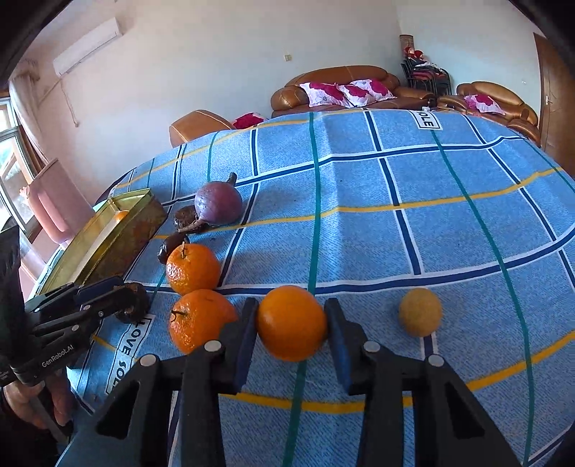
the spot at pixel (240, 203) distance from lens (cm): 22.1
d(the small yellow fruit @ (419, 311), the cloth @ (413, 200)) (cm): 12.0
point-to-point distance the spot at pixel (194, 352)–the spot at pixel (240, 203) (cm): 17.5
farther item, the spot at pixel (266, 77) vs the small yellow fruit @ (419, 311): spot at pixel (266, 77)
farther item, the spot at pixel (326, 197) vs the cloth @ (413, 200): spot at pixel (326, 197)
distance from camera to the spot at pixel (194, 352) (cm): 6.9
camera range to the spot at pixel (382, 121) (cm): 22.5
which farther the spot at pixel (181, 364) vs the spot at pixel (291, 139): spot at pixel (291, 139)
